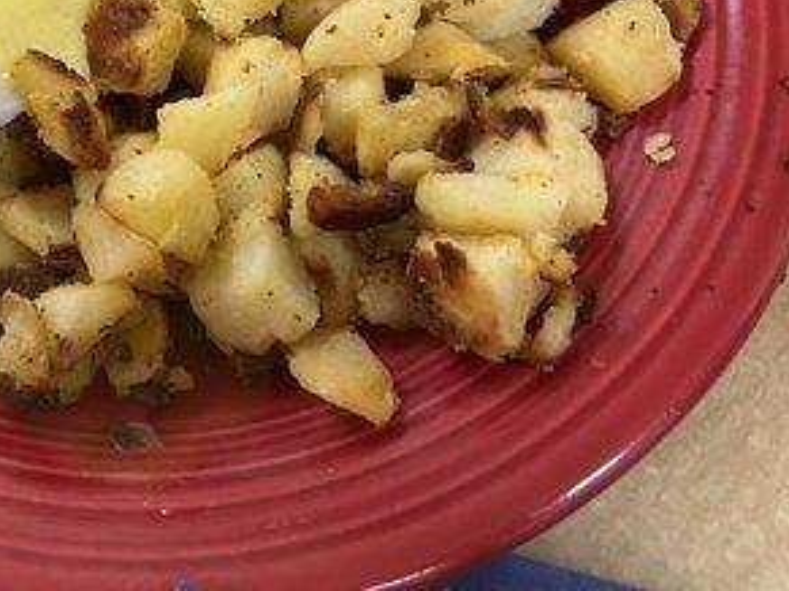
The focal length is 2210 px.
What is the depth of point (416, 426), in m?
0.433
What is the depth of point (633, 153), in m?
0.460
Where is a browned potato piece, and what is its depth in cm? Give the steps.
Position in the image: (622, 52)
Opposite edges: (549, 44), (681, 60)
Apparent span = sqrt((681 - 549)**2 + (60 - 44)**2) = 133 px
Real span ~ 2.8 cm
Distance = focal length * real span / apparent span = 2210 * 2.8 / 133 = 46.5 cm
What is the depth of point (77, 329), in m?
0.443
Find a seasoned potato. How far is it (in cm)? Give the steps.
Position in the image: (492, 204)
Opposite edges: (418, 199), (565, 207)
Apparent span = sqrt((565 - 418)**2 + (207 - 199)**2) = 147 px
Real span ~ 2.9 cm
Distance = focal length * real span / apparent span = 2210 * 2.9 / 147 = 43.6 cm
